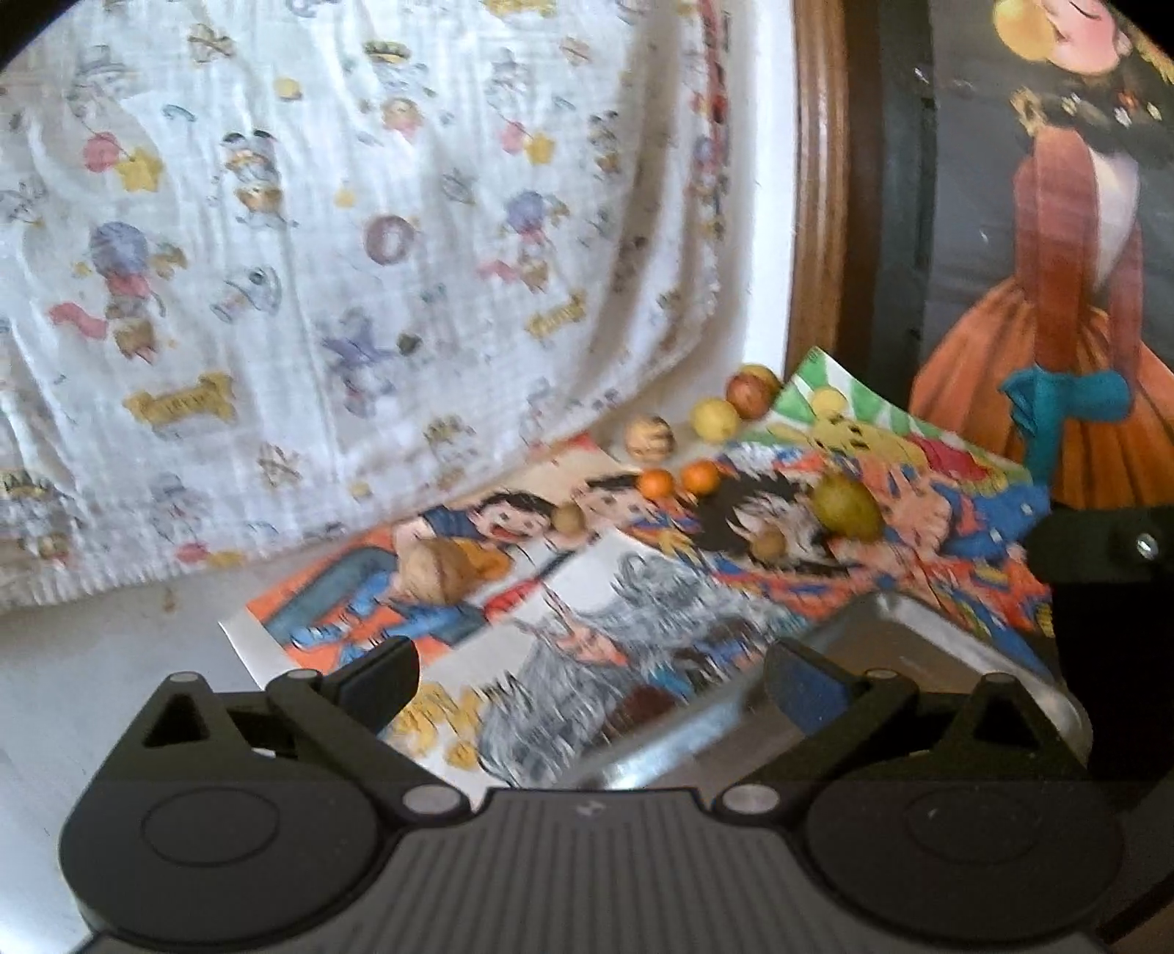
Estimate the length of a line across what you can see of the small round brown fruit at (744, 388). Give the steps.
Physical span ≈ 6.8 cm
Opposite edges: (734, 375), (765, 414)
Span in the image = √((765 − 734)² + (414 − 375)²) = 50 px
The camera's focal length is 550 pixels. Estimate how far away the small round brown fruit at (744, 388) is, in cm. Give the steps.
Distance = focal length × physical span / span in the image = 550 × 6.8 / 50 = 74.8 cm
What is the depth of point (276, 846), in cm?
4.5
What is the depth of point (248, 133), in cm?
22.0
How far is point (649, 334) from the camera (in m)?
0.566
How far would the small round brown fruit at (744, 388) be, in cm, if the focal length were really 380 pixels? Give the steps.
Distance = focal length × physical span / span in the image = 380 × 6.8 / 50 = 51.7 cm
